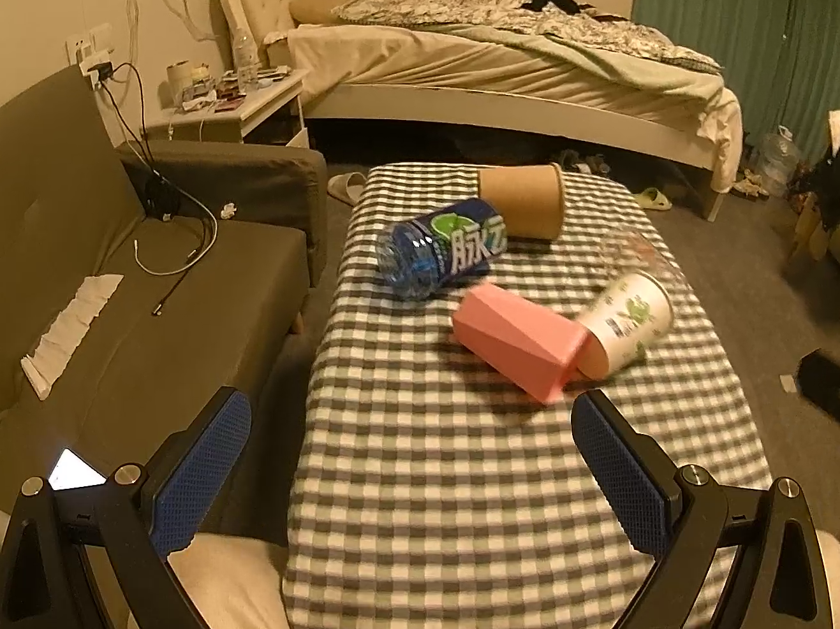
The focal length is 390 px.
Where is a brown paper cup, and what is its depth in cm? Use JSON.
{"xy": [528, 195], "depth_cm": 37.7}
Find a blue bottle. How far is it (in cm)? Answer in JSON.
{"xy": [422, 253], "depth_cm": 32.3}
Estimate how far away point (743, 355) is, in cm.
88.2
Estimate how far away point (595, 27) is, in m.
1.244
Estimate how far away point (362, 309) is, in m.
0.347
